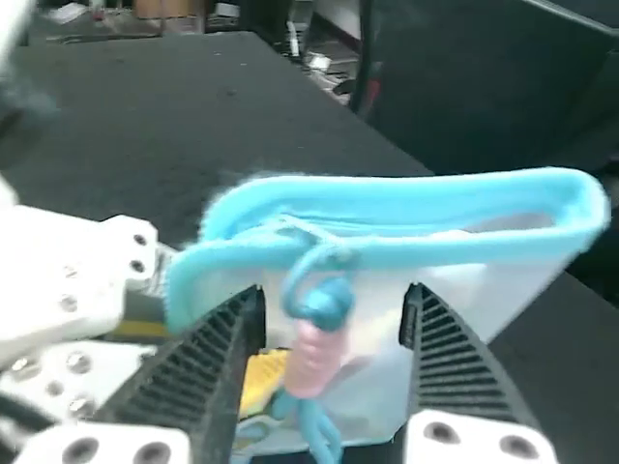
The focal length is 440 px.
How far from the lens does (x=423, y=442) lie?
0.249ft

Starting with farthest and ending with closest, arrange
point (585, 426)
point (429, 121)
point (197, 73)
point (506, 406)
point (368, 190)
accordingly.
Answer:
point (429, 121), point (197, 73), point (585, 426), point (368, 190), point (506, 406)

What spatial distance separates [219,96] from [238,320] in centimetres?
47.3

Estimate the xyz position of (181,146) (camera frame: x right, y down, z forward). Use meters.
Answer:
(-0.128, -0.085, 0.457)

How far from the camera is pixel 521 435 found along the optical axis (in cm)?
7.7

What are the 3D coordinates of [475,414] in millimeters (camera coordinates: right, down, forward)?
(33, 36, 85)

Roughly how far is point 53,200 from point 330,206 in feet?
1.010

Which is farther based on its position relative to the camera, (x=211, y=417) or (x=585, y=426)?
(x=585, y=426)

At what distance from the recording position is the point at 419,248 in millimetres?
147

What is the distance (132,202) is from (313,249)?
295 mm

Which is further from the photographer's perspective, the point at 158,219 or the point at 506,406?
the point at 158,219

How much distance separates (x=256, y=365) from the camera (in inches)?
6.37

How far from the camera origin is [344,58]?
2.143 meters

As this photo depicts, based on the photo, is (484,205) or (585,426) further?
(585,426)

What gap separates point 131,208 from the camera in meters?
0.380

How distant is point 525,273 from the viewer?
17.0 centimetres

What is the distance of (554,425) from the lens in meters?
0.316

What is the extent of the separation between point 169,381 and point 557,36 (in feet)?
2.070

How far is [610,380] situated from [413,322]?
332mm

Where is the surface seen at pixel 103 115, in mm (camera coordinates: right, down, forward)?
(-214, -120, 466)

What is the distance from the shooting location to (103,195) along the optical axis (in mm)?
385

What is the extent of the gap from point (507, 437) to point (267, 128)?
0.468 meters

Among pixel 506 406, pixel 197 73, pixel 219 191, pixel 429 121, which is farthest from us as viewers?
pixel 429 121
